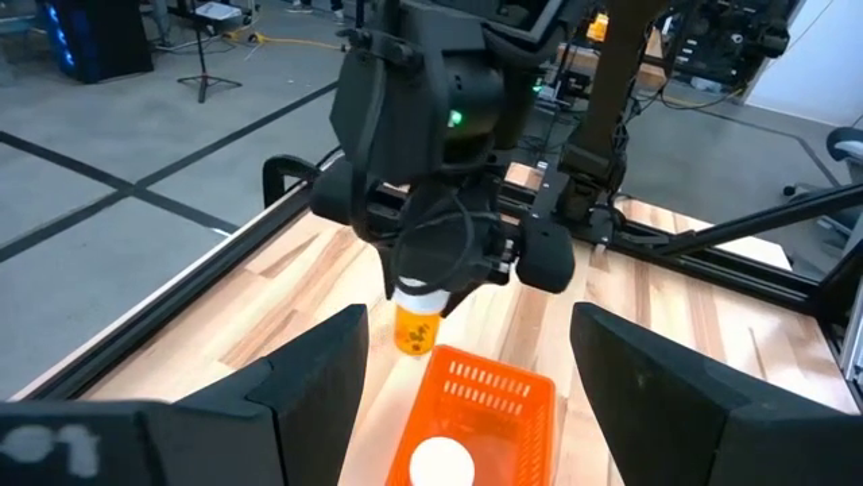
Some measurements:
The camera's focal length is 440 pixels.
In 3D, how far are the fingertips from the bottle seen at (418,308)? Round it. -> roughly 9 inches
Approach-axis distance from fingertips to the white cap seen at (441,461), please. Round it. -> roughly 5 inches
pointing at the basket seen at (483,405): required horizontal and vertical move
Round it. -> 1 inch right; 9 inches down
How much more forward travel do the fingers need to be level with the basket seen at (483,405)? Round it. -> roughly 10 inches
Estimate the sideways and vertical offset of the white cap seen at (441,461) from the gripper's line of sight. Round it. -> 0 inches left; 7 inches down
